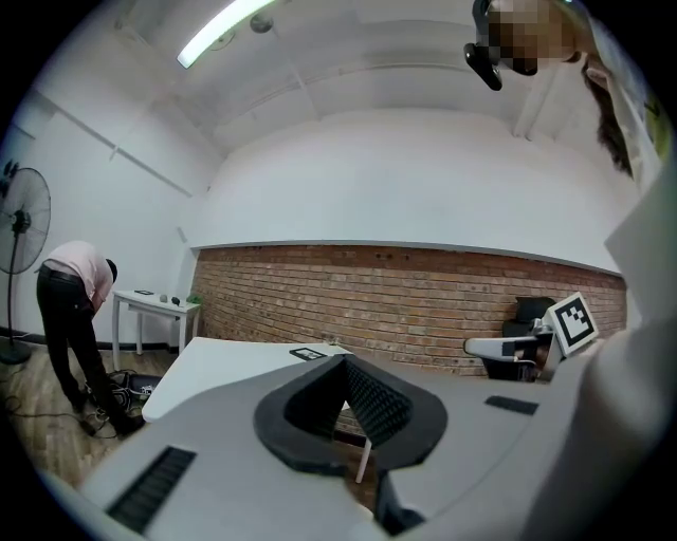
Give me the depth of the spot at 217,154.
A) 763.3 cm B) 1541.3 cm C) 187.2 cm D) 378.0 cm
C

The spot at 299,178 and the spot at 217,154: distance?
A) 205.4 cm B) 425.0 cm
A

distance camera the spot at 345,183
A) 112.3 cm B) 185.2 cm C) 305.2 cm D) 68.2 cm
A

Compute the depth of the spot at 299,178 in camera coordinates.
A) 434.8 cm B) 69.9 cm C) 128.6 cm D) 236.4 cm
C

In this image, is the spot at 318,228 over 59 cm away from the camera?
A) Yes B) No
A

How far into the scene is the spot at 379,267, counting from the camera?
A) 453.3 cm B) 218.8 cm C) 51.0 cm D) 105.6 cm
D

